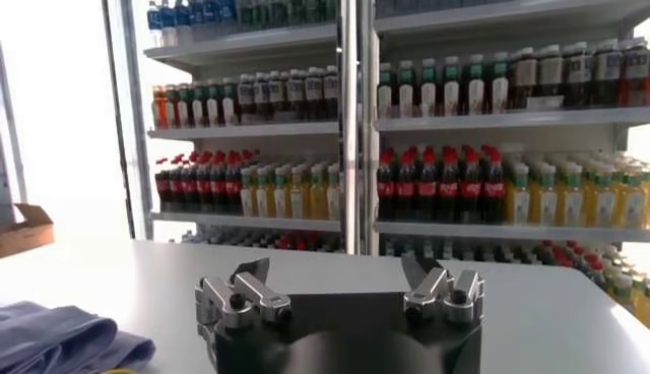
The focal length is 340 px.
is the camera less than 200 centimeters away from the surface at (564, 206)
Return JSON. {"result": true}
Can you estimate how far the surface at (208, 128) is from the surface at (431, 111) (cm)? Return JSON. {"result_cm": 86.5}
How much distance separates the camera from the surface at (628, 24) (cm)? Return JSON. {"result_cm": 117.9}
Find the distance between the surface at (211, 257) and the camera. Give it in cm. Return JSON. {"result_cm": 71.7}
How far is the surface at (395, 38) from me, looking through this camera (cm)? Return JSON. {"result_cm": 122.5}
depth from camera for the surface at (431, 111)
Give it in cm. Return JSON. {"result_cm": 113.1}
